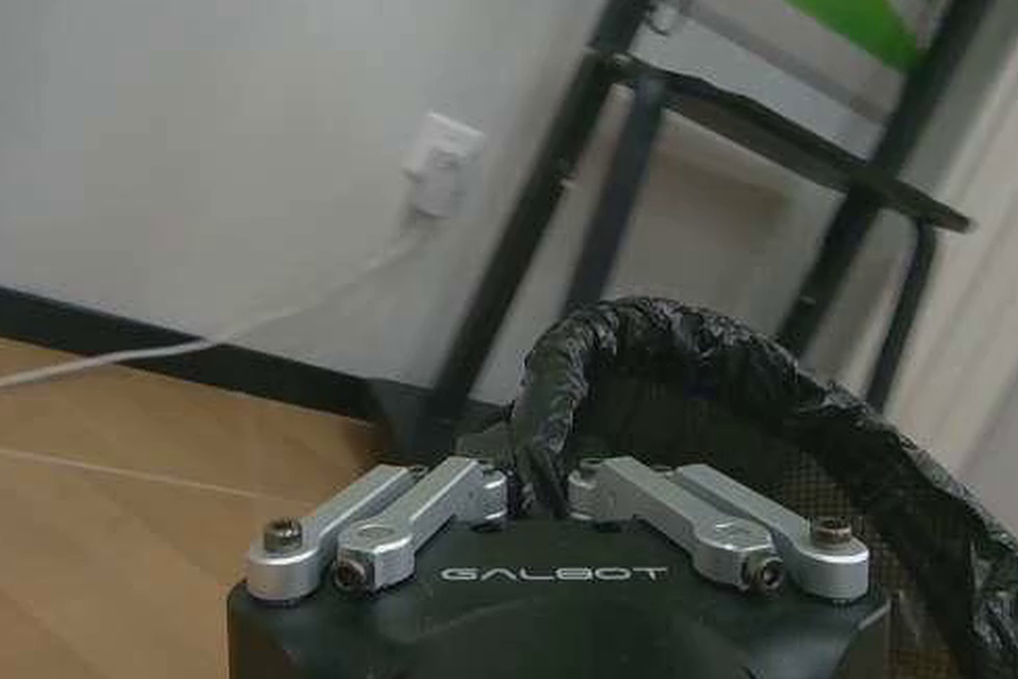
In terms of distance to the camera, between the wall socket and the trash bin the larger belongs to the wall socket.
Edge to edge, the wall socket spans 8 cm.
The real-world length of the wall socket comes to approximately 12 cm.
